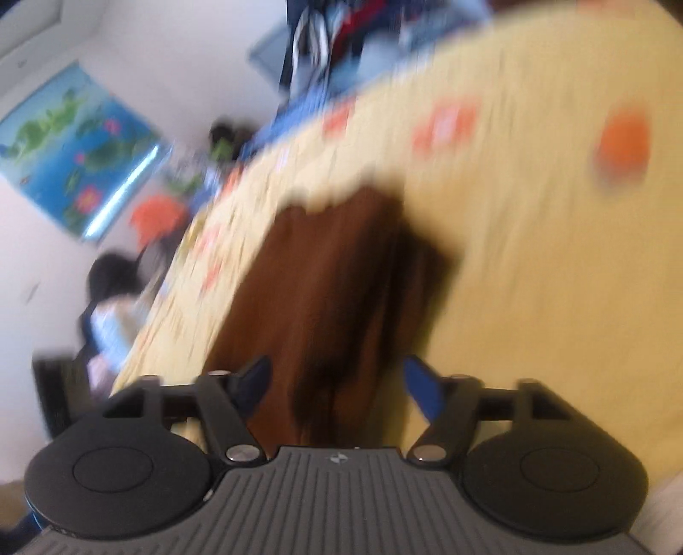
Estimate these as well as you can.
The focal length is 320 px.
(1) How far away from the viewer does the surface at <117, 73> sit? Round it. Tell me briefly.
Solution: Roughly 76 inches.
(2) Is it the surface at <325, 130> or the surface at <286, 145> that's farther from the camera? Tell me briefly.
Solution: the surface at <286, 145>
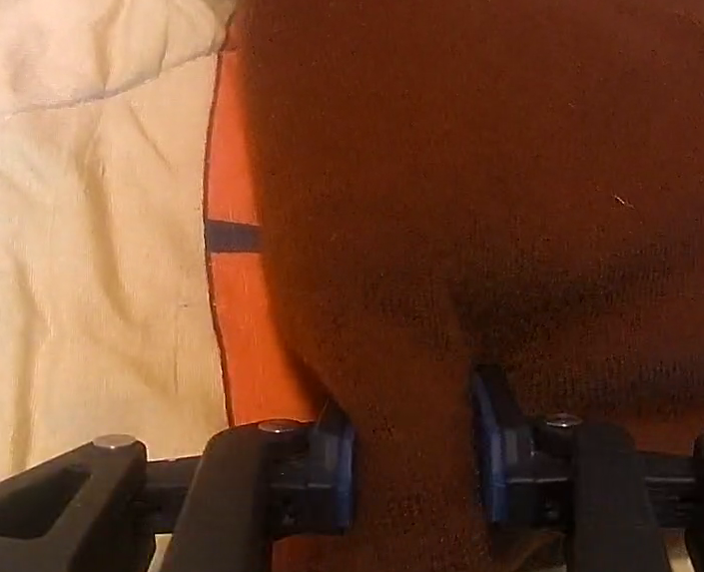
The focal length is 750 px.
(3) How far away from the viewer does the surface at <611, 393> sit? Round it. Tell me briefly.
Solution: Roughly 6 inches.
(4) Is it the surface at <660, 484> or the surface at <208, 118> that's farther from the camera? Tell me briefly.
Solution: the surface at <208, 118>
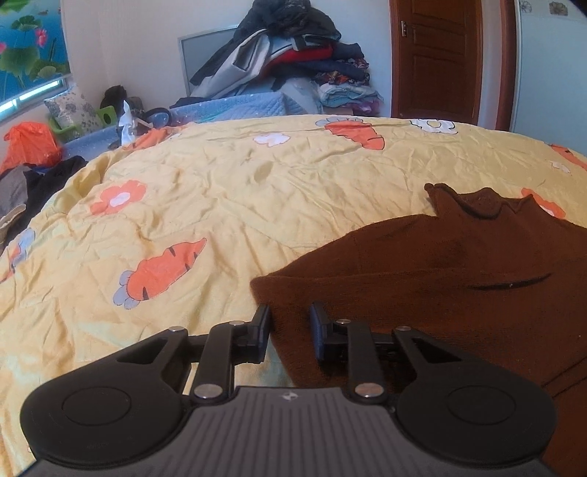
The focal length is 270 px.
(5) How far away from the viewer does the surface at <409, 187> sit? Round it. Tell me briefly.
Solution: Roughly 11 inches.
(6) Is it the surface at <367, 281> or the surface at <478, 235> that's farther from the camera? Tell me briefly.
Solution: the surface at <478, 235>
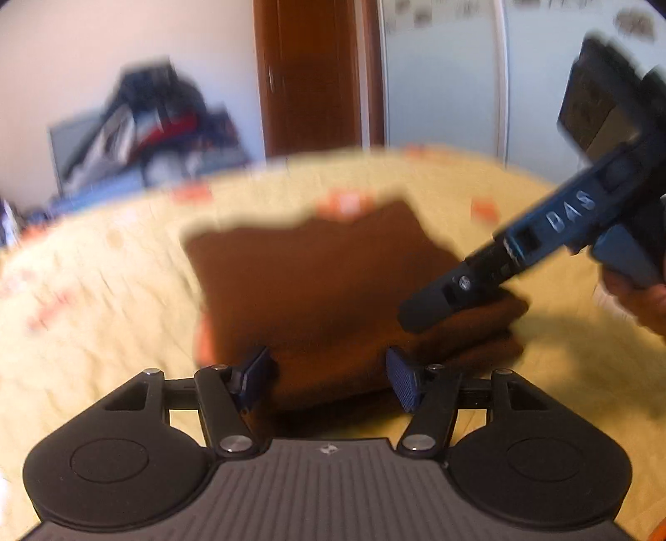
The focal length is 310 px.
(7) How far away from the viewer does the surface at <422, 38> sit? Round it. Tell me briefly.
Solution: Roughly 40 inches.
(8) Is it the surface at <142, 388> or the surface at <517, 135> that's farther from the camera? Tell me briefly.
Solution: the surface at <517, 135>
